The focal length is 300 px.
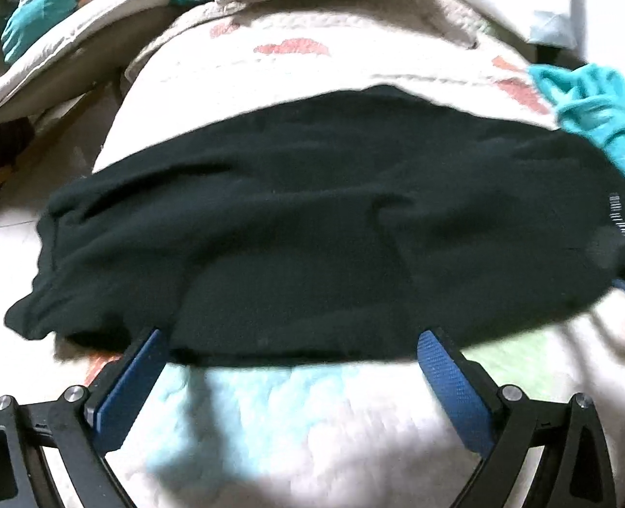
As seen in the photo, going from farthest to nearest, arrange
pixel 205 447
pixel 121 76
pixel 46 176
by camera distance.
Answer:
1. pixel 46 176
2. pixel 121 76
3. pixel 205 447

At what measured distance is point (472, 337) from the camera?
0.14 metres

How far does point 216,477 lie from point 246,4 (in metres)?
0.57

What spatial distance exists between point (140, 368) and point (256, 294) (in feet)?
0.21

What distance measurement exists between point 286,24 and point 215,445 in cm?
45.9

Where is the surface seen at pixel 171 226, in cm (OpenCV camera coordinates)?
(-7.3, -1.4, 14.2)

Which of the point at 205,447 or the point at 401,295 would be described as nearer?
the point at 205,447

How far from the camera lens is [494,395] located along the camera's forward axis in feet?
0.22

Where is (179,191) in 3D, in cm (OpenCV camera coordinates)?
(-7.6, -3.5, 15.5)

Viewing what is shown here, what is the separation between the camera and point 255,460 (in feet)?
0.33

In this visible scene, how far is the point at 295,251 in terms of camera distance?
14.6 centimetres

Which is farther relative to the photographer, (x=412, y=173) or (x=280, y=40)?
(x=280, y=40)

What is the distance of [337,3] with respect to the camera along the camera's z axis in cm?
34.8

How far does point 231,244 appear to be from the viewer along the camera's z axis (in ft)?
0.47

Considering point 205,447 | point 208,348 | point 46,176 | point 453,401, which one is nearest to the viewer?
point 453,401

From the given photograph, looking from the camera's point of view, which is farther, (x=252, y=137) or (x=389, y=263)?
(x=252, y=137)

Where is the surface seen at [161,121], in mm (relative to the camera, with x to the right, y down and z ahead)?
(-131, -116, 218)

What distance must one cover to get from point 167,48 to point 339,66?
255 millimetres

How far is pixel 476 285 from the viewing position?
0.15 meters

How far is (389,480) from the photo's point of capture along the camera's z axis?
98 mm

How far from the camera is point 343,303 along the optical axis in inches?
5.49

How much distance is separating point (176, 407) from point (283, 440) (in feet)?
0.16

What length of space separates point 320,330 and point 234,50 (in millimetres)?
336
